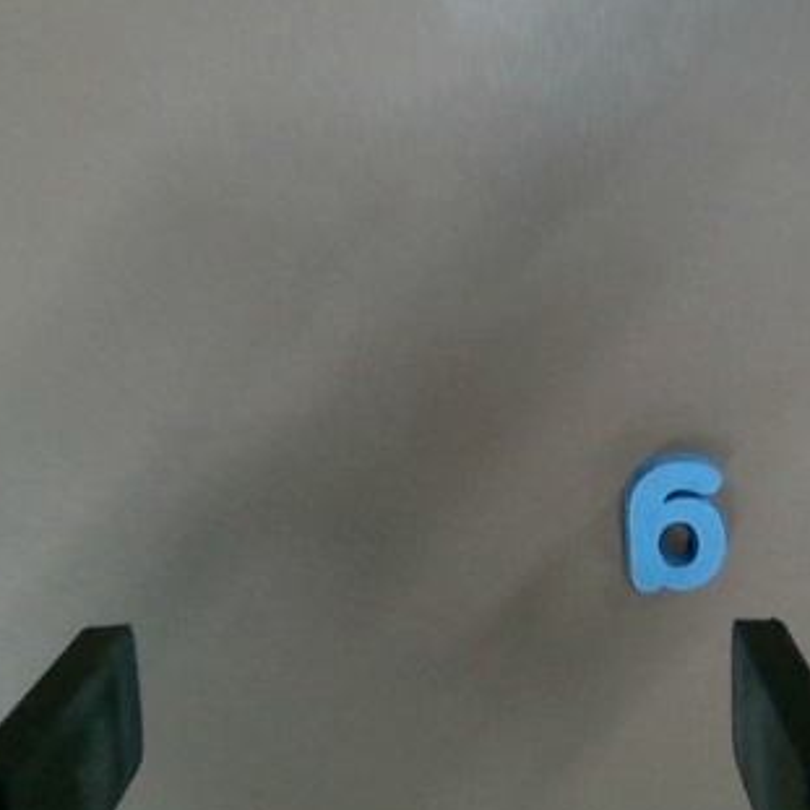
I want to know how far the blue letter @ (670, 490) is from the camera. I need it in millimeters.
Roughly 254 mm.

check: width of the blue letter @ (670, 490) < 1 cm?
No.

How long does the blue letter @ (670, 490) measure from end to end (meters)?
Roughly 0.034 m.

